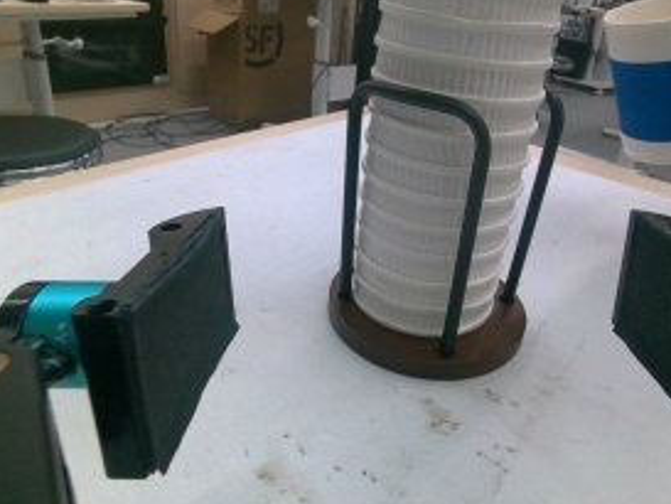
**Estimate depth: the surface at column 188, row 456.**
about 0.208 m

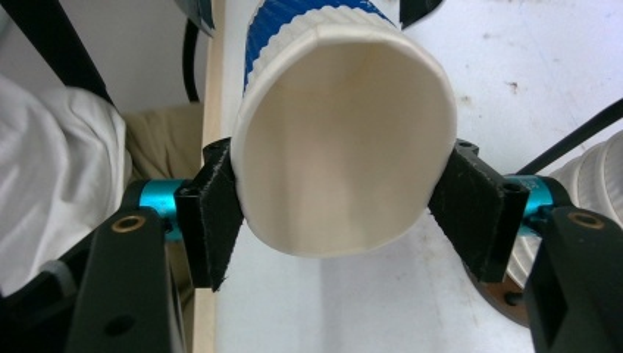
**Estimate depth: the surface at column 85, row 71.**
about 0.440 m

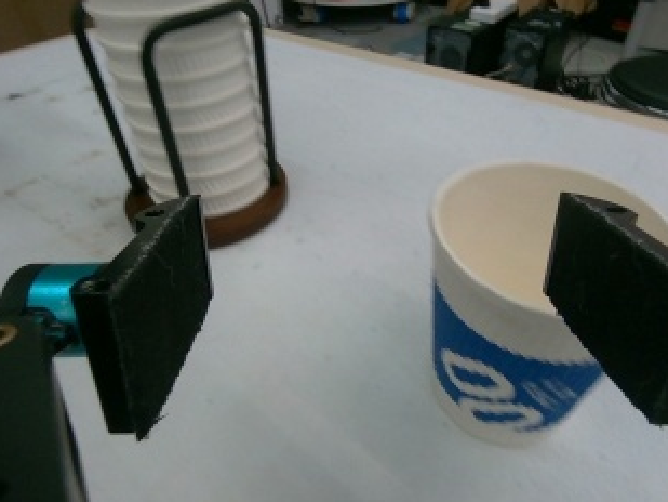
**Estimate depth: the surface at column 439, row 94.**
about 0.443 m

